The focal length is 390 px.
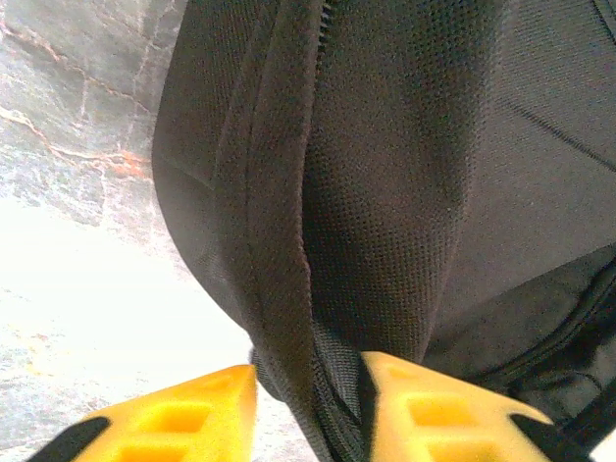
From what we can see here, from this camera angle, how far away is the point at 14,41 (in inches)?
5.05

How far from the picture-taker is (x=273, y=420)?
24.7cm

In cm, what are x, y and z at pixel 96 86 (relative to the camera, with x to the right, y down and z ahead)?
(-8.0, -5.5, 14.3)

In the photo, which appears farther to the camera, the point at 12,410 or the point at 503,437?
the point at 12,410

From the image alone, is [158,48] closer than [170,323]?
Yes

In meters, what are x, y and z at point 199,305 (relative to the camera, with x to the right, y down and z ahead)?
(-0.055, 0.038, 0.194)

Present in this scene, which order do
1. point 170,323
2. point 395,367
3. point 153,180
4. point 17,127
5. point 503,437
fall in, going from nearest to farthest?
1. point 503,437
2. point 395,367
3. point 17,127
4. point 153,180
5. point 170,323

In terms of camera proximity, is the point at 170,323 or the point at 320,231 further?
the point at 170,323

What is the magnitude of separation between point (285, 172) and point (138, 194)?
0.105 meters

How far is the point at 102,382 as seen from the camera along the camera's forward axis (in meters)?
0.185

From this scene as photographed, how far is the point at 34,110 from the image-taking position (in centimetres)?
13.7

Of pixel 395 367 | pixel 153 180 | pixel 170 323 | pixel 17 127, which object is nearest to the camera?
pixel 395 367

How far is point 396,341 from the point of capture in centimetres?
10.6

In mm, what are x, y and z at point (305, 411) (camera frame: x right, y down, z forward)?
(-1, 44, 93)

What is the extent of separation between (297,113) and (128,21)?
0.336 feet

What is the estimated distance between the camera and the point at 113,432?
0.197ft

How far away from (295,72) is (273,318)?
0.178 feet

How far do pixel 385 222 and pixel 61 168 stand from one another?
0.418 feet

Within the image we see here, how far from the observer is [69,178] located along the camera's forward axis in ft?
0.490

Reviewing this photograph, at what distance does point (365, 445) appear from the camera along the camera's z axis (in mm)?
83

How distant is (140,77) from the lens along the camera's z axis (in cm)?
14.9

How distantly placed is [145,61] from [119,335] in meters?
0.123

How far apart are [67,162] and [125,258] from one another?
0.047 metres
